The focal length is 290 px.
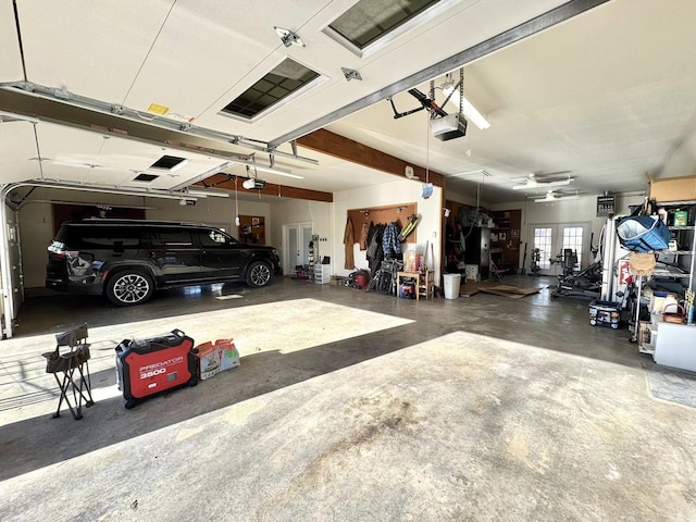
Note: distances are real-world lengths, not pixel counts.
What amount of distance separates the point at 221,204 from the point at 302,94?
343 inches

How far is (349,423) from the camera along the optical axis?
204 cm

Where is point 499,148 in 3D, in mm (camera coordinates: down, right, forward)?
(-1829, 2465, 4652)

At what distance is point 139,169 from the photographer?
12.9 ft

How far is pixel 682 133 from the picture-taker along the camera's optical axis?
3.93 meters

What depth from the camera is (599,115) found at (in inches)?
135

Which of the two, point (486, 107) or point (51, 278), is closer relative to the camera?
point (486, 107)

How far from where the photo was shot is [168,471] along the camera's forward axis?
163 cm

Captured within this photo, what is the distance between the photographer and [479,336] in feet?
12.6

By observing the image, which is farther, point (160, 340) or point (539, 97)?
point (539, 97)

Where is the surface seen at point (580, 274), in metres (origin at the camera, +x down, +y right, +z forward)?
(0.30, 5.13, 6.32)

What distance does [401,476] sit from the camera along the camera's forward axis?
1581 millimetres

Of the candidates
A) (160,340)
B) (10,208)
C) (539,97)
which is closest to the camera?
(160,340)

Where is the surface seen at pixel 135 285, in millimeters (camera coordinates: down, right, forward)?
(493, -4282, 5766)

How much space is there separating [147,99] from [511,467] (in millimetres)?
3279

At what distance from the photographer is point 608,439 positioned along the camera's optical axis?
73.9 inches

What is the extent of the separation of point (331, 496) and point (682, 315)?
13.1 feet

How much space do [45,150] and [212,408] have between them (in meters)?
3.14

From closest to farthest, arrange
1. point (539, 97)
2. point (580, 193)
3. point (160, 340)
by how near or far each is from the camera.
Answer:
point (160, 340), point (539, 97), point (580, 193)

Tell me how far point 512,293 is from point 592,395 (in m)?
4.92

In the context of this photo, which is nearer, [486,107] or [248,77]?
[248,77]

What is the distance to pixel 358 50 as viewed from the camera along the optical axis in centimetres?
153

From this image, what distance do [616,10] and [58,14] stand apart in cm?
299
